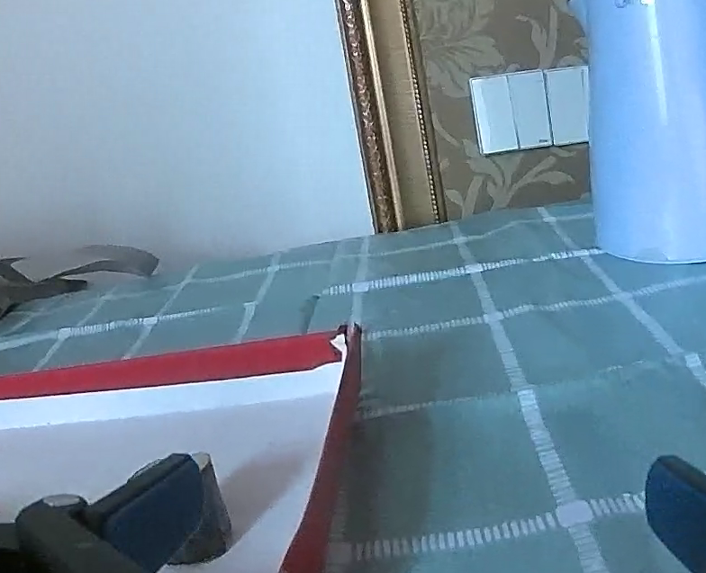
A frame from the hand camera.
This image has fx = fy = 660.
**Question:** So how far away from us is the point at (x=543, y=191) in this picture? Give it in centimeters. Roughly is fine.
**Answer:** 77 centimeters, roughly.

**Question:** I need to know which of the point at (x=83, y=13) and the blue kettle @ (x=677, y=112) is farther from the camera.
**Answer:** I think the point at (x=83, y=13).

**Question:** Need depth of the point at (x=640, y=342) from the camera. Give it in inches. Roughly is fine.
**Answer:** Close to 14 inches.

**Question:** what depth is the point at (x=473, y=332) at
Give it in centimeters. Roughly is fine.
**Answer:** 42 centimeters.

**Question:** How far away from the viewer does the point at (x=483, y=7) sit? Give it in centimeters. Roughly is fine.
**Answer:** It's 71 centimeters away.

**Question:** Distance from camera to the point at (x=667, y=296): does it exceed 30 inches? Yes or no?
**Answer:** No.

